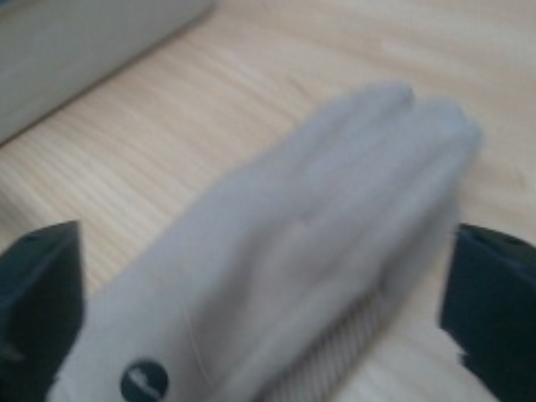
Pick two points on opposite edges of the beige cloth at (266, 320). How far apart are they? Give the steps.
True size ≈ 8.4 cm
Edge pixels: (162, 236), (336, 376)
Size in pixels = √((336 - 162)² + (376 - 236)²) = 223 px
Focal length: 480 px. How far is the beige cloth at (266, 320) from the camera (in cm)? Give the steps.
Depth = focal length · true size / size in pixels = 480 · 8.4 / 223 = 18.1 cm
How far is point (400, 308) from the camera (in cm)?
18.5
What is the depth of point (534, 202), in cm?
20.5
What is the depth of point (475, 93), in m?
0.252
